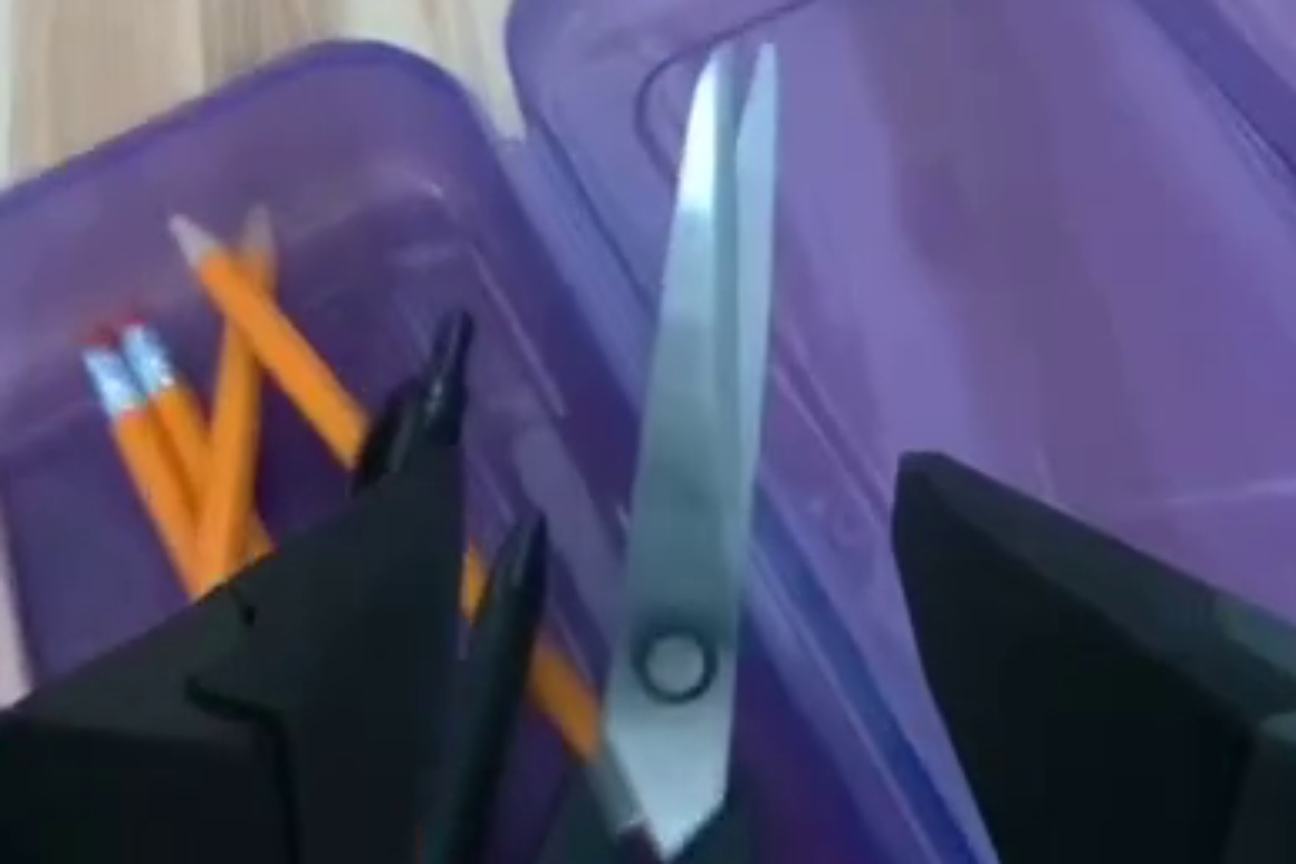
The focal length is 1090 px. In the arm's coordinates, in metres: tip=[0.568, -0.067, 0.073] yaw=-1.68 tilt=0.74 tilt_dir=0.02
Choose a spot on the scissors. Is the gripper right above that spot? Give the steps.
Scissors: pixel (661, 781)
Spot straight below the gripper: (691, 542)
Gap right in the image ≈ -0.005 m
Gap up in the image ≈ -0.029 m
Image right, in the arm's axes = (cos(yaw), sin(yaw)) = (cos(-1.68), sin(-1.68)) = (-0.109, -0.994)
Image up, in the arm's axes = (-sin(yaw), cos(yaw)) = (0.994, -0.109)
Move = gap right × image right + gap up × image up = -0.005 × (-0.109, -0.994) + (-0.029) × (0.994, -0.109) = (-0.028, 0.008) m
Target = tip + move = (0.568, -0.067) + (-0.028, 0.008) = (0.540, -0.059) m
Length of the move = √((-0.028)² + 0.008²) = 0.029 m
Lined up (within 0.02 m)? 0.029 ≥ 0.02, so no
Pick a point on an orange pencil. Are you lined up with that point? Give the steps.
Orange pencil: pixel (142, 443)
Spot straight below the gripper: (691, 542)
Gap right in the image ≈ -0.096 m
Gap up in the image ≈ 0.024 m
Image right, in the arm's axes = (cos(yaw), sin(yaw)) = (cos(-1.68), sin(-1.68)) = (-0.109, -0.994)
Image up, in the arm's axes = (-sin(yaw), cos(yaw)) = (0.994, -0.109)
Move = gap right × image right + gap up × image up = -0.096 × (-0.109, -0.994) + 0.024 × (0.994, -0.109) = (0.034, 0.093) m
Target = tip + move = (0.568, -0.067) + (0.034, 0.093) = (0.602, 0.026) m
Length of the move = √(0.034² + 0.093²) = 0.099 m
Lined up (within 0.02 m)? 0.099 ≥ 0.02, so no
